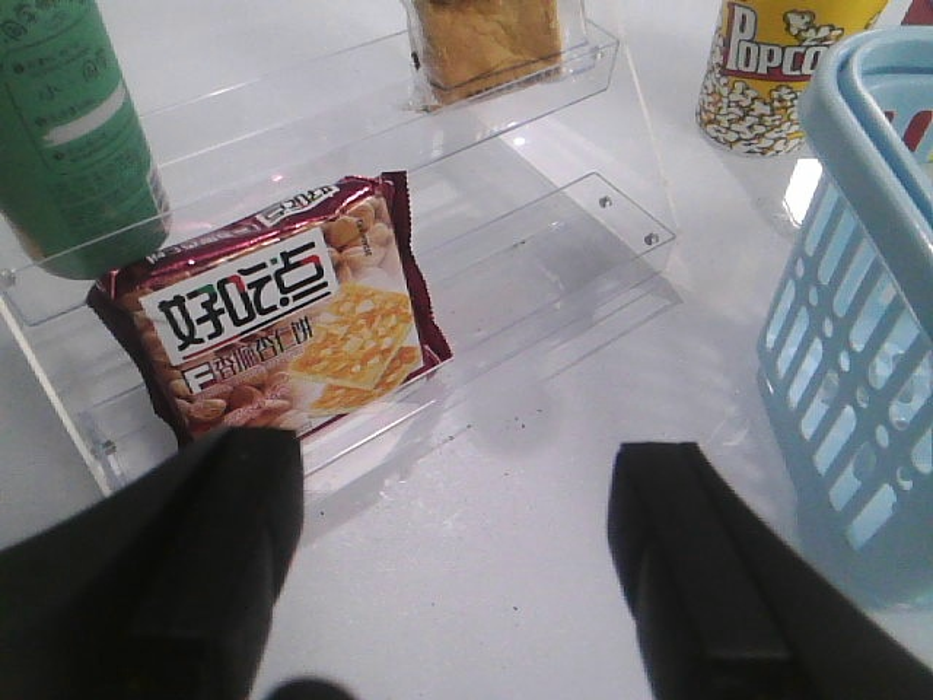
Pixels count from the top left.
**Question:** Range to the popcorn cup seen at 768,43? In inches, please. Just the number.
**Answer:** 19.4

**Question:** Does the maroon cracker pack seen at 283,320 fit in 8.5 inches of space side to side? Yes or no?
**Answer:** Yes.

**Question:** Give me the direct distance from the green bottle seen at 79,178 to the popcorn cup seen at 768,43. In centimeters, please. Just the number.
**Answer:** 43.7

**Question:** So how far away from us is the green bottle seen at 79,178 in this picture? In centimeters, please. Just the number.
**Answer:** 28.3

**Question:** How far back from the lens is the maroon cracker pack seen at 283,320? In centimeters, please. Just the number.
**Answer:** 32.6

